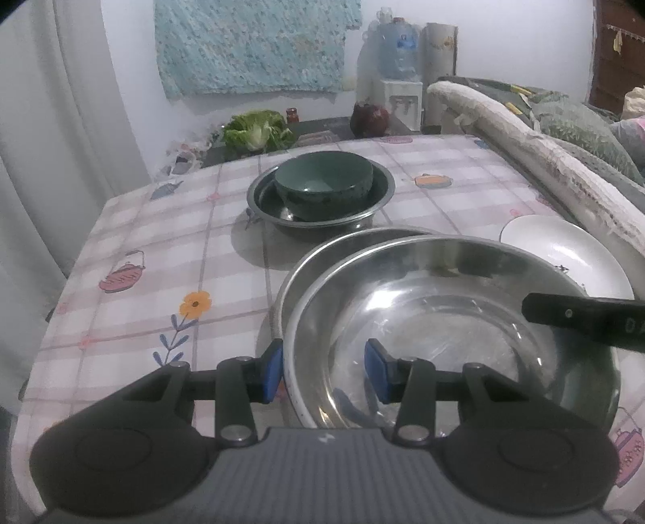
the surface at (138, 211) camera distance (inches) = 16.9
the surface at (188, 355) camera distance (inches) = 9.4
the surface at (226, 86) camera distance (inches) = 63.7
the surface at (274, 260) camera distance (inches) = 12.3
